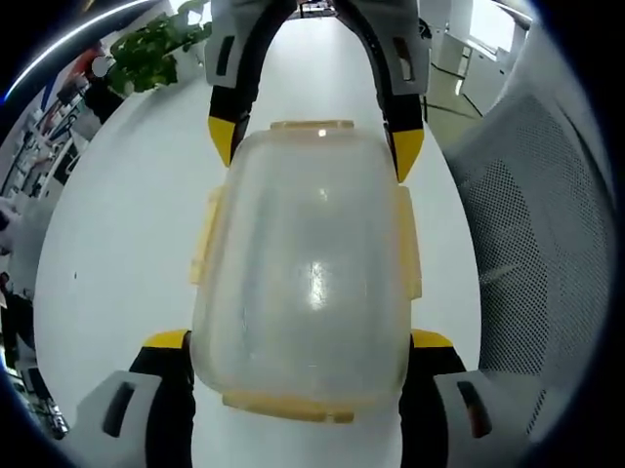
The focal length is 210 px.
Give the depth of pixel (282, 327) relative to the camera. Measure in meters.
0.11 meters
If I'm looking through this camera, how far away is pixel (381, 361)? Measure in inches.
4 inches
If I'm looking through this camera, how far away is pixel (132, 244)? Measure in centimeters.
21 centimeters
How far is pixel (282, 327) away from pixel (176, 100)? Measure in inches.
24 inches
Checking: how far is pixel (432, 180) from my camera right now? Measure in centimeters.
19 centimeters
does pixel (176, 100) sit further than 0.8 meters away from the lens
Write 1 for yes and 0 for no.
0
